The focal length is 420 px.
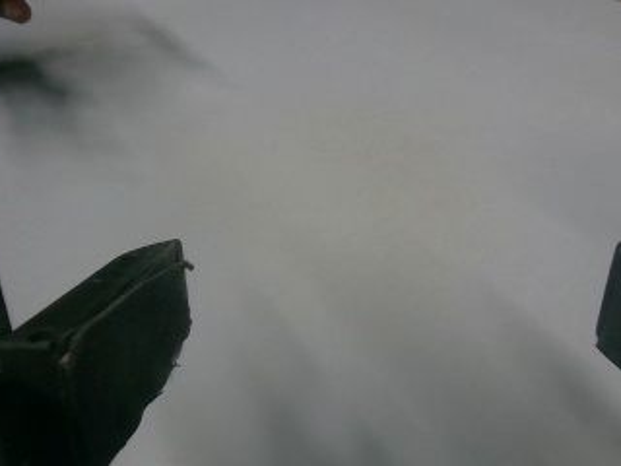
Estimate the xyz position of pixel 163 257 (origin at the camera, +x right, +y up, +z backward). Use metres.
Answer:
(-0.028, -0.005, -0.083)

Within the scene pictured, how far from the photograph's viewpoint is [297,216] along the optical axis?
21.1 centimetres

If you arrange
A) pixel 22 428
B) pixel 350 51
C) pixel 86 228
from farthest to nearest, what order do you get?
pixel 350 51 > pixel 86 228 > pixel 22 428

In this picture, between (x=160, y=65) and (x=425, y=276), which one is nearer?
(x=425, y=276)

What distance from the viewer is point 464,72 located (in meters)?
0.291

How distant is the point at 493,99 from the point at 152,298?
0.854ft

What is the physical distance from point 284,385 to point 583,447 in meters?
0.102

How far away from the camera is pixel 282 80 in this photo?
0.303 m

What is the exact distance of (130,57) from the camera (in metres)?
0.343

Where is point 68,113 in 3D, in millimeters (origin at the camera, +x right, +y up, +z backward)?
(-159, 79, -294)

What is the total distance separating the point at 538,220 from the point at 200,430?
0.171 m

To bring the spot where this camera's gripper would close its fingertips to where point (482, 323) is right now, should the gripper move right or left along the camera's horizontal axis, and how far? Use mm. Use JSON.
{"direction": "right", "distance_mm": 49}

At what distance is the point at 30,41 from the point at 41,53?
3.0 cm

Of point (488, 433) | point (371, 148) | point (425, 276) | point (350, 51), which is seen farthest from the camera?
point (350, 51)

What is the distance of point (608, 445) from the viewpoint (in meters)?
0.128

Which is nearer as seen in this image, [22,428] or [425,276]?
[22,428]

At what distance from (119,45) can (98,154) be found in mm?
148

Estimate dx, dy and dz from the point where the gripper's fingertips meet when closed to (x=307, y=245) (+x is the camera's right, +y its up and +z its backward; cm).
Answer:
(-2.0, 0.1, -8.7)

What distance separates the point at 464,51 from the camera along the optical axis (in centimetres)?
31.3

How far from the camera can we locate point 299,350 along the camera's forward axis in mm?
163

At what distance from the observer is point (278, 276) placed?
0.616ft

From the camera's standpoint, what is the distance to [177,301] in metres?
0.084

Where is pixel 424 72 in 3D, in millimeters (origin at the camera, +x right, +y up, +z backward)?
(82, 115, -296)

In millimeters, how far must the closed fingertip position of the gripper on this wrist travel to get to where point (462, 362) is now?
70

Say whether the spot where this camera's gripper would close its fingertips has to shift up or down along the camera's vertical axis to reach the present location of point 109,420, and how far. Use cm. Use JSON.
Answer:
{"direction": "down", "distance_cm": 2.1}
